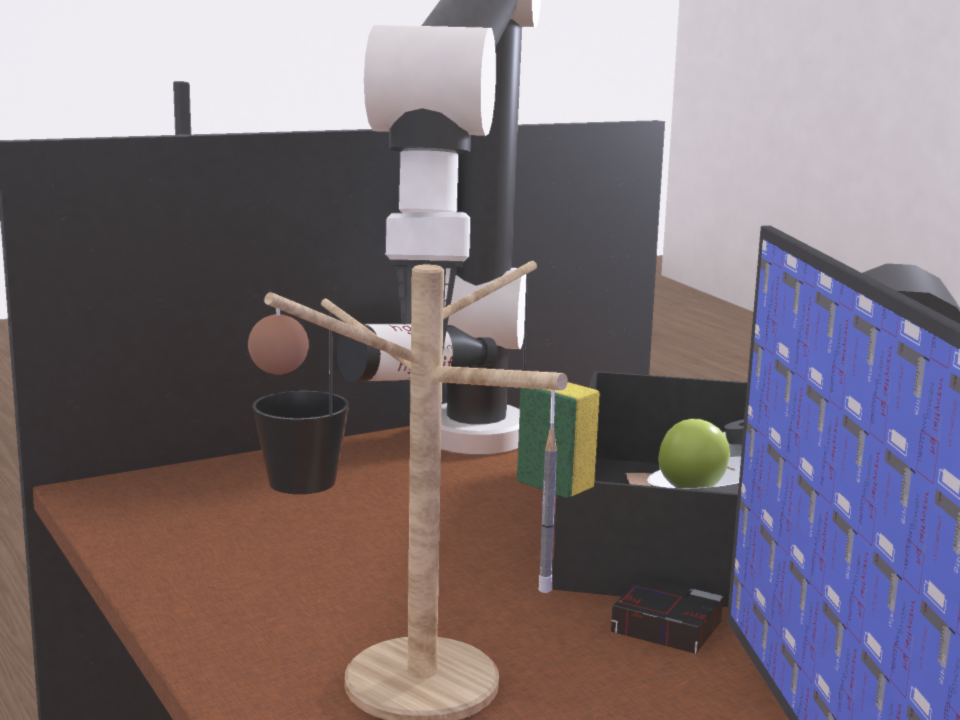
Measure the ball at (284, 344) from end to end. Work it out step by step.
True size ≈ 4.1 cm
Edge pixels: (248, 344), (307, 344)
Size in pixels = 307 − 248 = 59 px
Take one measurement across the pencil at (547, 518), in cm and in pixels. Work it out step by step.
True size ≈ 13.5 cm
Edge pixels: (545, 592), (551, 424)
Size in pixels = √((551 − 545)² + (592 − 424)²) = 168 px
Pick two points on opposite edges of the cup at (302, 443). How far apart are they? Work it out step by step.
True size ≈ 7.3 cm
Edge pixels: (260, 443), (342, 443)
Size in pixels = 342 − 260 = 82 px
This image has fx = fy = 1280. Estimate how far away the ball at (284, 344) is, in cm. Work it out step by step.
Depth = focal length × true size / size in pixels = 1280 × 4.1 / 59 = 88.9 cm
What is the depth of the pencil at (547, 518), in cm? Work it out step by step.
Depth = focal length × true size / size in pixels = 1280 × 13.5 / 168 = 102.9 cm
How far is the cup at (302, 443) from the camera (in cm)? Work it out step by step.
Depth = focal length × true size / size in pixels = 1280 × 7.3 / 82 = 114.0 cm
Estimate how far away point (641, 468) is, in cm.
164.8
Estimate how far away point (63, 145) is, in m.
1.463
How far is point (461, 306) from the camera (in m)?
1.052
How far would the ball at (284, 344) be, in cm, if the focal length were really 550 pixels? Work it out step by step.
Depth = focal length × true size / size in pixels = 550 × 4.1 / 59 = 38.2 cm
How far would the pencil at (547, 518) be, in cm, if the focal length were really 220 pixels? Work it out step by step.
Depth = focal length × true size / size in pixels = 220 × 13.5 / 168 = 17.7 cm
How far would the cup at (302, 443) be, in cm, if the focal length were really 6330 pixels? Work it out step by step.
Depth = focal length × true size / size in pixels = 6330 × 7.3 / 82 = 563.5 cm
